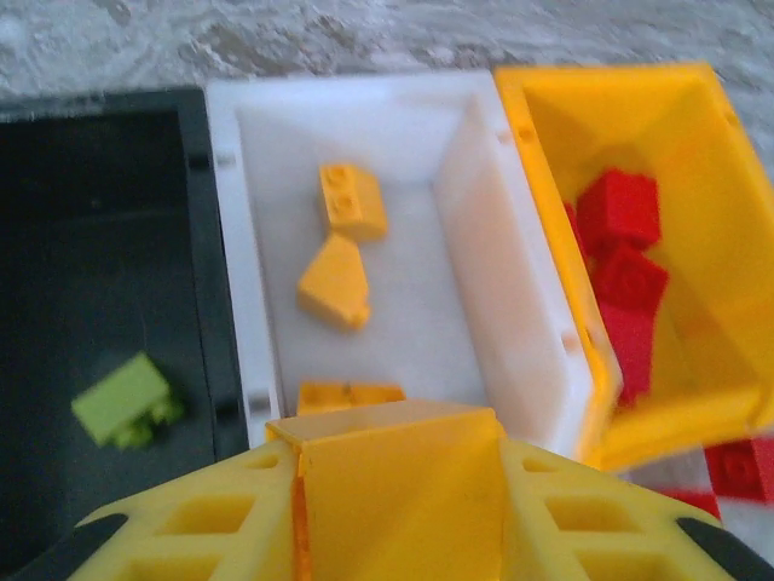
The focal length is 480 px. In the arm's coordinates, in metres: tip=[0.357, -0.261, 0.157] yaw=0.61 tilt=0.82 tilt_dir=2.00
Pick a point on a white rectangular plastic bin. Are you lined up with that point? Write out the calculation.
White rectangular plastic bin: at (484, 242)
Where the gripper would land if it went straight down: (399, 469)
Gap right in the picture ≈ 0.058 m
Gap up in the picture ≈ 0.099 m
Picture right, in the arm's axes = (cos(yaw), sin(yaw)) = (cos(0.61), sin(0.61)) = (0.820, 0.573)
Picture up, in the arm's axes = (-sin(yaw), cos(yaw)) = (-0.573, 0.820)
Move = gap right × picture right + gap up × picture up = 0.058 × (0.820, 0.573) + 0.099 × (-0.573, 0.820) = (-0.009, 0.114) m
Goal = tip + move = (0.357, -0.261) + (-0.009, 0.114) = (0.348, -0.147) m
Length of the move = √((-0.009)² + 0.114²) = 0.114 m
Lined up (within 0.02 m)? 0.114 ≥ 0.02, so no
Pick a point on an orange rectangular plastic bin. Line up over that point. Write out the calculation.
Orange rectangular plastic bin: at (653, 133)
Where the gripper would land if it went straight down: (399, 469)
Gap right in the picture ≈ 0.161 m
Gap up in the picture ≈ 0.175 m
Picture right, in the arm's axes = (cos(yaw), sin(yaw)) = (cos(0.61), sin(0.61)) = (0.820, 0.573)
Picture up, in the arm's axes = (-sin(yaw), cos(yaw)) = (-0.573, 0.820)
Move = gap right × picture right + gap up × picture up = 0.161 × (0.820, 0.573) + 0.175 × (-0.573, 0.820) = (0.032, 0.236) m
Goal = tip + move = (0.357, -0.261) + (0.032, 0.236) = (0.389, -0.025) m
Length of the move = √(0.032² + 0.236²) = 0.238 m
Already lined up (within 0.02 m)? 0.238 ≥ 0.02, so no
